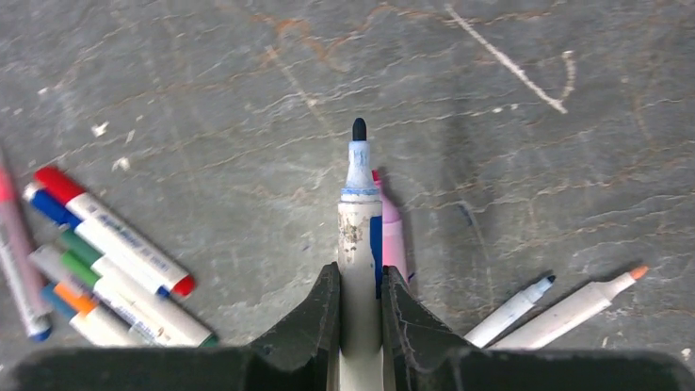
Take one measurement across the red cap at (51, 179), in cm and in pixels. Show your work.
True span: about 2.9 cm
Edge pixels: (38, 169), (74, 197)
Apparent span = sqrt((74 - 38)^2 + (197 - 169)^2) = 46 px
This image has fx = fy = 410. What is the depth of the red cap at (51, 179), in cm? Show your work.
Depth = focal length * true span / apparent span = 410 * 2.9 / 46 = 25.8 cm
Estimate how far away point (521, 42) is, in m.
0.17
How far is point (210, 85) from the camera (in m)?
0.22
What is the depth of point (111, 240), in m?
0.24
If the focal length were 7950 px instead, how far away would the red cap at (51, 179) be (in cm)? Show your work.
Depth = focal length * true span / apparent span = 7950 * 2.9 / 46 = 501.2 cm
